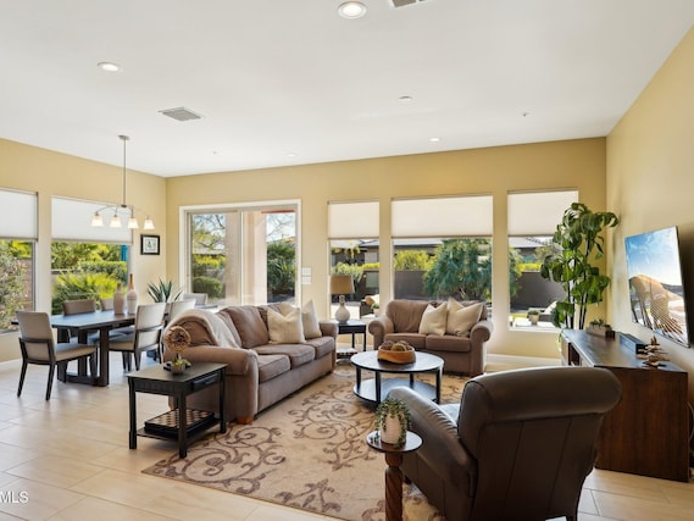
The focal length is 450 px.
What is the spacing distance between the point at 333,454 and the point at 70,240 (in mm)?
5446

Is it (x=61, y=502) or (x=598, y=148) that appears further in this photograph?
(x=598, y=148)

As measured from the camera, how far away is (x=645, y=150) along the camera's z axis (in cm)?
429

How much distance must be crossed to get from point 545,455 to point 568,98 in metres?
3.65

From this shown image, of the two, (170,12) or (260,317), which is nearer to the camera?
(170,12)

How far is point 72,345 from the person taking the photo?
4939 millimetres

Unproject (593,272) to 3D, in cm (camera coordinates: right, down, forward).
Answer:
(279, 14, 524)

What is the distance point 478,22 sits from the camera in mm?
3100

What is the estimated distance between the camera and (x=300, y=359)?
15.4 ft

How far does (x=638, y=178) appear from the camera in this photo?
14.8 ft

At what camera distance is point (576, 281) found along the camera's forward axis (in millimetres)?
5537

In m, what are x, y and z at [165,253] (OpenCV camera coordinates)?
(-3.40, -0.14, 8.32)

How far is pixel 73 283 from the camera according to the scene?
6.68m

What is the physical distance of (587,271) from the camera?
527cm

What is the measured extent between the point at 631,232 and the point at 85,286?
7309mm

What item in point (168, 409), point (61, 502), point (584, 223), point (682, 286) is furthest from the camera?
point (584, 223)

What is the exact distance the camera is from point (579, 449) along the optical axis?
7.24 feet

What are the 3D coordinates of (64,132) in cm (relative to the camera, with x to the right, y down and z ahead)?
(-348, -157, 543)

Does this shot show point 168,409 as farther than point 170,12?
Yes

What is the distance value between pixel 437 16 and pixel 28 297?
6.20m

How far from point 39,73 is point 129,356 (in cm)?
361

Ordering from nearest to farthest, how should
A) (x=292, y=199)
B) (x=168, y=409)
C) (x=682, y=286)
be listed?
1. (x=682, y=286)
2. (x=168, y=409)
3. (x=292, y=199)

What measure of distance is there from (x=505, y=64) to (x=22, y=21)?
355 centimetres
